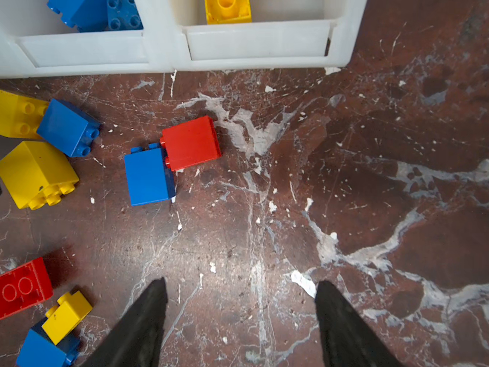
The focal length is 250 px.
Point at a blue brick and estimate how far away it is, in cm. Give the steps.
Location: (66, 126)
Endpoints: (56, 147), (80, 110)
Apparent size = √((80 − 56)² + (147 − 110)²) = 44 px
True size ≈ 3.5 cm
Distance = focal length × true size ÷ apparent size = 250 × 3.5 ÷ 44 = 19.9 cm
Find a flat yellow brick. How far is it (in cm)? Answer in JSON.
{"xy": [3, 111], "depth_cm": 19.5}
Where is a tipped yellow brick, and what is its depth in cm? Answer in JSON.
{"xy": [36, 170], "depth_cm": 19.1}
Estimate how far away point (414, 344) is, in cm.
18.5
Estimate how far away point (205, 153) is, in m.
0.190
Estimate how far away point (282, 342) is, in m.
0.197
